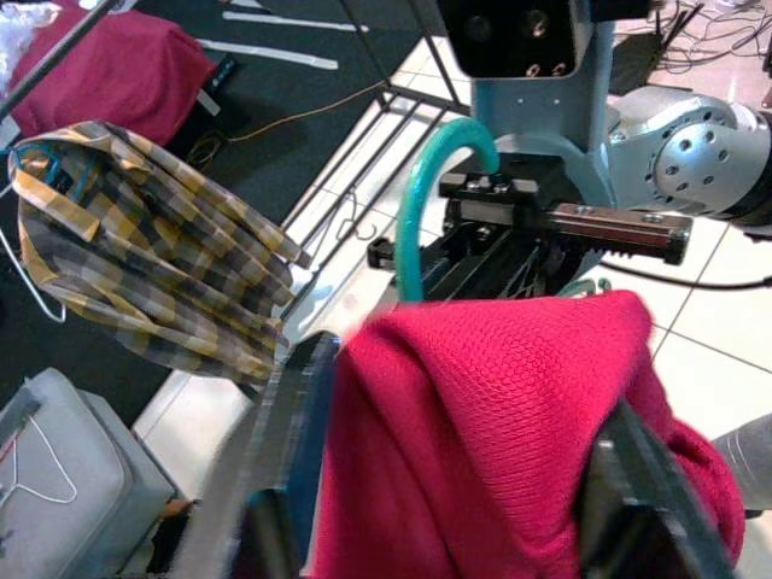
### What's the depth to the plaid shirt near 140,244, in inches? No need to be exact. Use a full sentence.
From the lens, the plaid shirt near 140,244 is about 41 inches away.

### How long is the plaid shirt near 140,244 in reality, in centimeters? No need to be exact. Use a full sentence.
Along its longest axis, the plaid shirt near 140,244 measures 69 centimeters.

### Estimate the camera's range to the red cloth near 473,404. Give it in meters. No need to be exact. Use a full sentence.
Looking through the camera, the red cloth near 473,404 is about 0.07 meters away.

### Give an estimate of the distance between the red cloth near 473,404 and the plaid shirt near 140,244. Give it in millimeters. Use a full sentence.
Measured point to point, the red cloth near 473,404 and the plaid shirt near 140,244 are 1109 millimeters apart.

